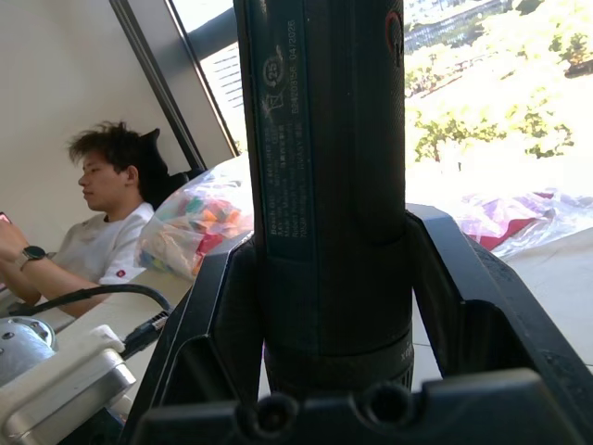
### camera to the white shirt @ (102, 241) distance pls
37.5 in

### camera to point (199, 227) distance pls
21.3 in

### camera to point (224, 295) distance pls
2.8 in

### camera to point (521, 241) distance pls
12.5 in

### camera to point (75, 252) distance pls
39.0 in

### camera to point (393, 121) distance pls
2.8 in

